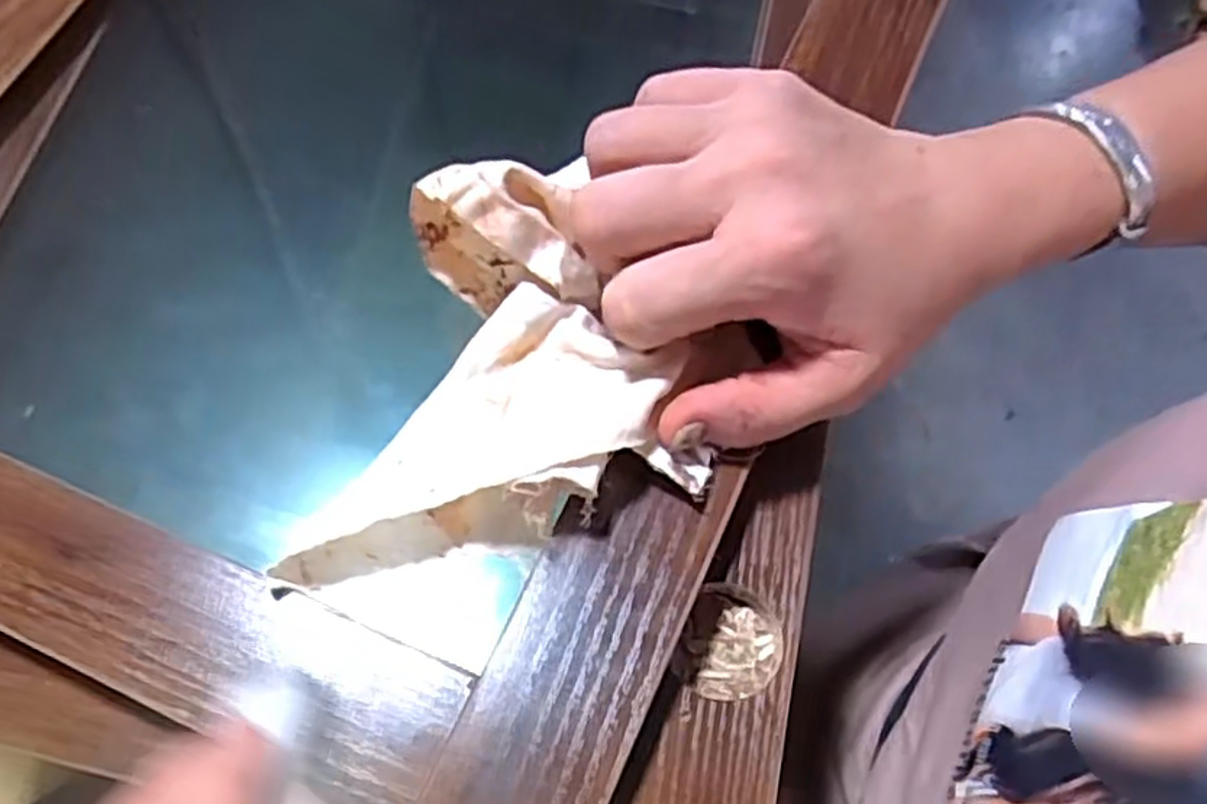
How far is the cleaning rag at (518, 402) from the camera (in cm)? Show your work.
Edges: (581, 161), (277, 580)
Physical size ≈ 14.7 cm
Size in pixels = √((581 - 277)² + (580 - 161)²) = 518 px
Focal length ≈ 890 px
Depth = focal length × physical size / size in pixels = 890 × 14.7 / 518 = 25.3 cm
